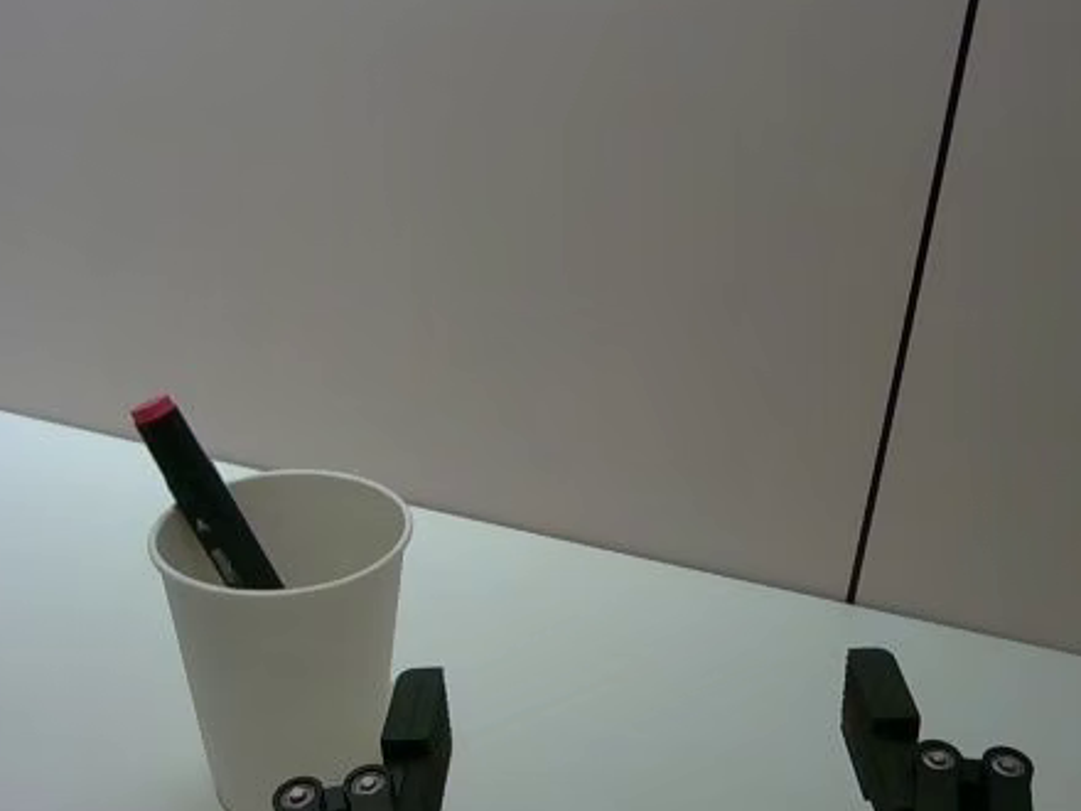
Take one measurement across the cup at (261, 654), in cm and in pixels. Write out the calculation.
True span ≈ 7.0 cm
Edges: (187, 675), (395, 617)
Span in the image = √((395 - 187)² + (675 - 617)²) = 216 px
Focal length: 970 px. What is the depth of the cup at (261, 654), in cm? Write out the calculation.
Distance from the camera = focal length × true span / span in the image = 970 × 7.0 / 216 = 31.4 cm
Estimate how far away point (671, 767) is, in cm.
40.1
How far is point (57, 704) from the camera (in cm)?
40.5
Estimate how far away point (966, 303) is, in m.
0.451
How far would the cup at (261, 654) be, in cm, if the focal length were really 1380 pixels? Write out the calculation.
Distance from the camera = focal length × true span / span in the image = 1380 × 7.0 / 216 = 44.7 cm
